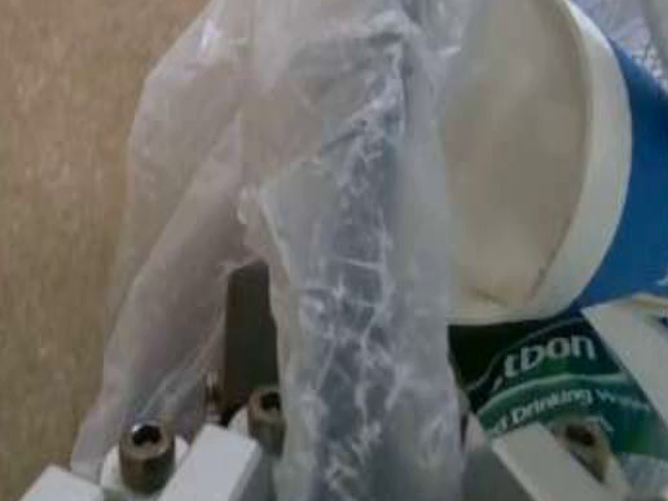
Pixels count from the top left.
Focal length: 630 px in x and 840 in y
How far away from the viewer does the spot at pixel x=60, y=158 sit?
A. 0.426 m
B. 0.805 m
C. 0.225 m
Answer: A
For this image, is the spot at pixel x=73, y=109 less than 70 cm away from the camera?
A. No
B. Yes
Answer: B
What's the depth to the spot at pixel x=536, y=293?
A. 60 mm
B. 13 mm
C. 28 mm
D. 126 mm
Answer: D
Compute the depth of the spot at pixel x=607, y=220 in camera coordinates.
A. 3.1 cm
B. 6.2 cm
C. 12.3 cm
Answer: C
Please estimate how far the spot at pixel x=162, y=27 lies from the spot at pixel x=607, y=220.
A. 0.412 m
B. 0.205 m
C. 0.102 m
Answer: A
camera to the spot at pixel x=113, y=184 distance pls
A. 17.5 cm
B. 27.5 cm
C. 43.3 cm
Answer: C
